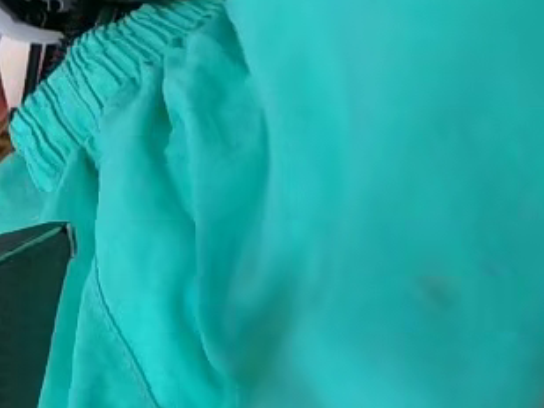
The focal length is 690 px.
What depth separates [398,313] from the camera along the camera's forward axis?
0.09m

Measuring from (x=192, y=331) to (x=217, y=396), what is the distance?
0.038 feet

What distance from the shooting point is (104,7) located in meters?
0.19

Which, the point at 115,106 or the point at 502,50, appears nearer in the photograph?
the point at 502,50

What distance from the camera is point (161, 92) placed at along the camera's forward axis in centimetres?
14.3

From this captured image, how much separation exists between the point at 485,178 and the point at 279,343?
42 millimetres

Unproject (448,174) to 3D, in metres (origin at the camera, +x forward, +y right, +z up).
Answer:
(0.088, 0.022, 0.004)

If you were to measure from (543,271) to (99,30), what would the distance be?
0.13 meters

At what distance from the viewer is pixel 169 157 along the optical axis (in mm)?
135

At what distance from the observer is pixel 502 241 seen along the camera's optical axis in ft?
0.29

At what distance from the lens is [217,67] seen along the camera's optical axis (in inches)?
5.24

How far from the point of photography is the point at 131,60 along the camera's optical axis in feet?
0.53

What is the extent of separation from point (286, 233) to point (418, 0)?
4.1 cm

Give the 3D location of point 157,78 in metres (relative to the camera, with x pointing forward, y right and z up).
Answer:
(0.147, -0.024, 0.027)

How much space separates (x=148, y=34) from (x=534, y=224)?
0.11 metres

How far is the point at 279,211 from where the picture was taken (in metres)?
0.11

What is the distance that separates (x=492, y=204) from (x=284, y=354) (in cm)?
4.0

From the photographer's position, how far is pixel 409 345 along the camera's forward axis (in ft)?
0.31

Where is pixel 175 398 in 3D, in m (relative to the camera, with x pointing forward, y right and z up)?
(0.120, -0.016, -0.033)
